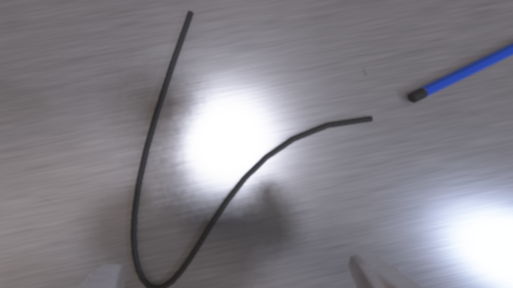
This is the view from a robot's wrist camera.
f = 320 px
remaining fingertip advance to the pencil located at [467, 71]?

The pencil located at [467, 71]: 12.6 centimetres.

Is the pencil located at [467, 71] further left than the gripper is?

no

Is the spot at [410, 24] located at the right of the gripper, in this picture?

yes

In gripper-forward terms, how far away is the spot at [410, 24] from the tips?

Estimated 14.6 centimetres.

